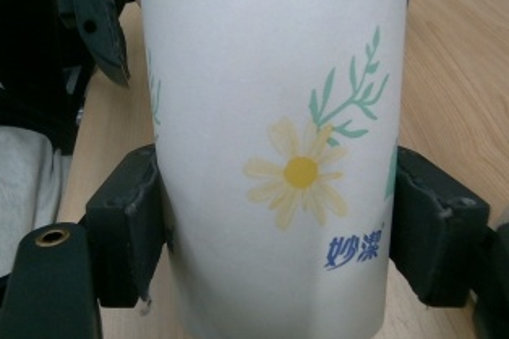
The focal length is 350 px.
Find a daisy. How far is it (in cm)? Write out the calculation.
Pixel: (302, 174)
Edges: (245, 173), (341, 173)
Span in the image = 341 - 245 = 96 px
Real span ~ 1.9 cm
Distance = focal length * real span / span in the image = 350 * 1.9 / 96 = 6.9 cm
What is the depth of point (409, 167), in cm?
8.3
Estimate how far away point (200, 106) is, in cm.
6.9
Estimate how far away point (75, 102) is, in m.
0.366
